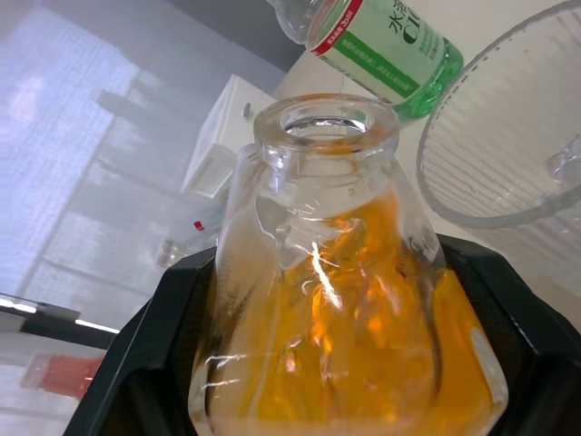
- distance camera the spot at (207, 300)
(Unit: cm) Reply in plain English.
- From the viewpoint of this photo, the spot at (207, 300) is 7.6 cm away.
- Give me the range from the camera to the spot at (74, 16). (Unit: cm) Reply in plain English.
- The spot at (74, 16) has a depth from the camera of 85.1 cm.
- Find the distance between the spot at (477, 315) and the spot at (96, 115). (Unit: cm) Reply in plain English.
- Measured point to point, the spot at (477, 315) and the spot at (96, 115) are 92.1 cm apart.
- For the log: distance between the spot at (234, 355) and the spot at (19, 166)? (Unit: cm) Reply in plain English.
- The 3D distance between the spot at (234, 355) and the spot at (19, 166) comes to 83.1 cm.
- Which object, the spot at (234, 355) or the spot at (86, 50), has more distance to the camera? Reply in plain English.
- Comparing how far the spot at (234, 355) and the spot at (86, 50) are from the camera, the farther is the spot at (86, 50).
